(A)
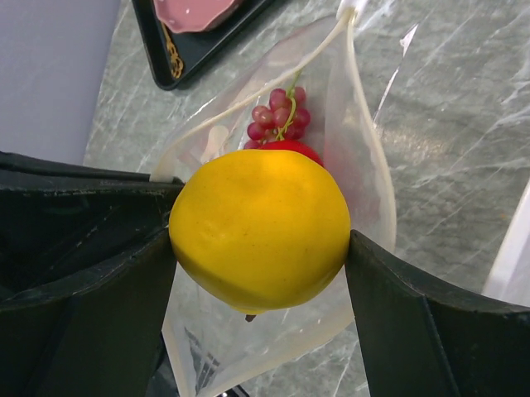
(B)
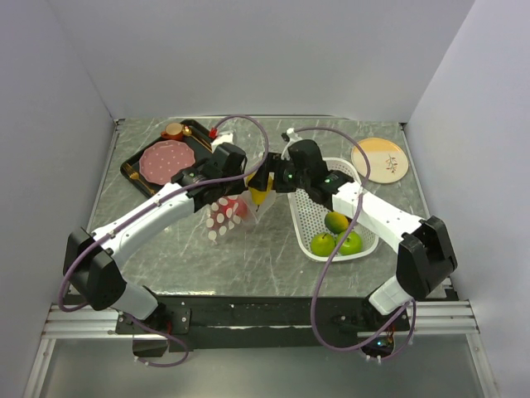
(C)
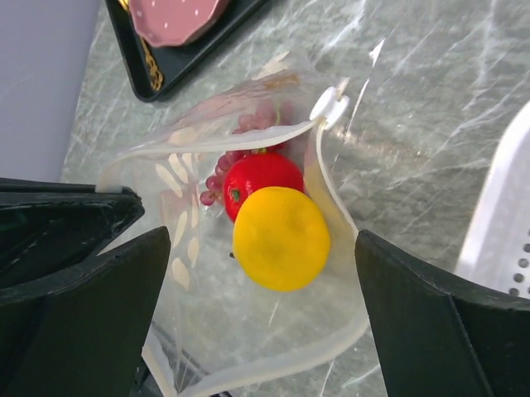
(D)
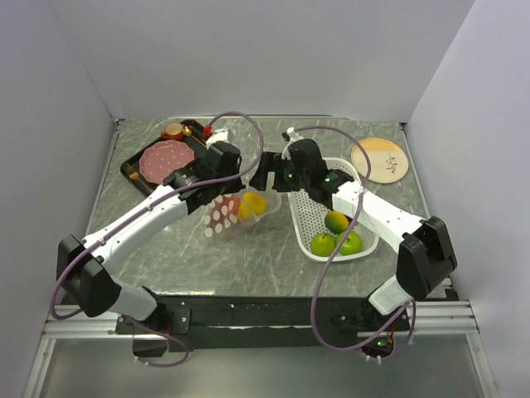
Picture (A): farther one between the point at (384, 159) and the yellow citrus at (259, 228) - The point at (384, 159).
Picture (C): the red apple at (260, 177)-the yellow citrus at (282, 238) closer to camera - The yellow citrus.
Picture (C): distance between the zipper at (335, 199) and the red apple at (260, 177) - 3.4 inches.
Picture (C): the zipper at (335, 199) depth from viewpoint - 12.6 inches.
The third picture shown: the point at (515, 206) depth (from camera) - 9.6 inches.
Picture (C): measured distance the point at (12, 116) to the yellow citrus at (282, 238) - 22.4 inches.
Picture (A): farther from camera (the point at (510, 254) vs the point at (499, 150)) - The point at (499, 150).
